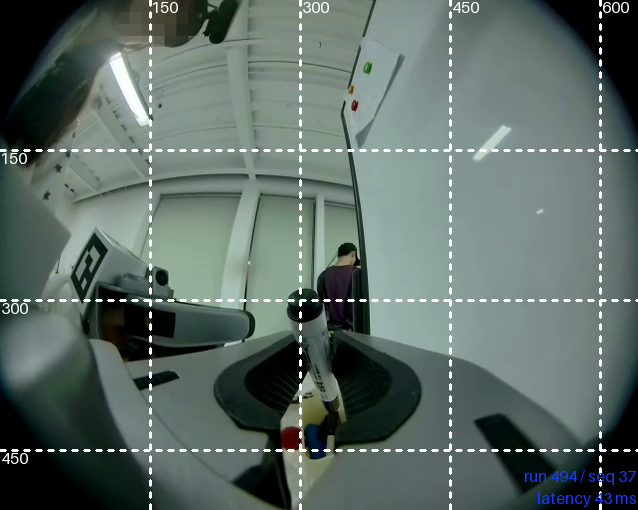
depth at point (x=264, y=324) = 5.6 ft.
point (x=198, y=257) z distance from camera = 5.5 ft.
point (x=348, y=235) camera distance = 7.0 ft.
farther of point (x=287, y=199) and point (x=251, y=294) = Point (x=287, y=199).
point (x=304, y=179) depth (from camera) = 6.5 ft.
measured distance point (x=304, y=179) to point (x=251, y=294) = 5.5 ft.
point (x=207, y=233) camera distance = 5.8 ft.
